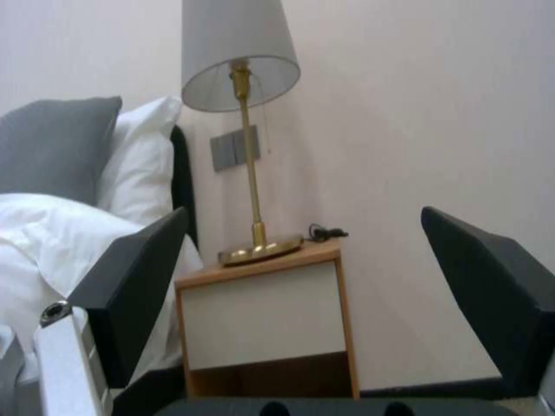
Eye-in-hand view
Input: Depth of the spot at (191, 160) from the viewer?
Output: About 101.7 cm
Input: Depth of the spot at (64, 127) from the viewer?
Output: About 72.3 cm
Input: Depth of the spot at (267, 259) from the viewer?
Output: About 66.9 cm
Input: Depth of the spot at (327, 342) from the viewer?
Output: About 60.0 cm
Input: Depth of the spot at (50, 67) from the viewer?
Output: About 116.1 cm
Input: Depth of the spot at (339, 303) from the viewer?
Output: About 59.4 cm
